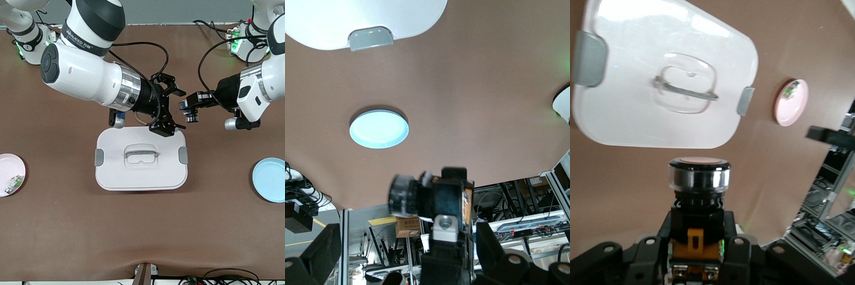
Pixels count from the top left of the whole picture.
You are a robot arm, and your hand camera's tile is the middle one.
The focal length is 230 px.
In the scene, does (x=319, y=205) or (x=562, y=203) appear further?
(x=562, y=203)

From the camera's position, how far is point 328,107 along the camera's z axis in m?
0.631

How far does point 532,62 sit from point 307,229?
115.6 cm

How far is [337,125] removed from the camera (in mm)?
698

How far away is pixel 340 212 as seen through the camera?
1.235 meters

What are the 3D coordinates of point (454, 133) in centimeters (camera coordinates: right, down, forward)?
(9.7, -3.3, 82.7)

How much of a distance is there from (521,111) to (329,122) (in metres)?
0.625

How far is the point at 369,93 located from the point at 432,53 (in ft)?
0.659

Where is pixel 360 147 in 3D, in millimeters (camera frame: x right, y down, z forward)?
(-235, 18, 805)

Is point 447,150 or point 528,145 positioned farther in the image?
point 528,145

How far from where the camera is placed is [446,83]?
629 millimetres

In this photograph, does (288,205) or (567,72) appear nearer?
(567,72)

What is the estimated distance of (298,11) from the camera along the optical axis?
28.9cm

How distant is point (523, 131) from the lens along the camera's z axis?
0.890 meters

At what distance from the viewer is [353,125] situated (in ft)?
2.265

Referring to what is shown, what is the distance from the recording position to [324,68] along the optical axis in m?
0.531

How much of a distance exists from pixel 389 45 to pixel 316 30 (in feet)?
0.730
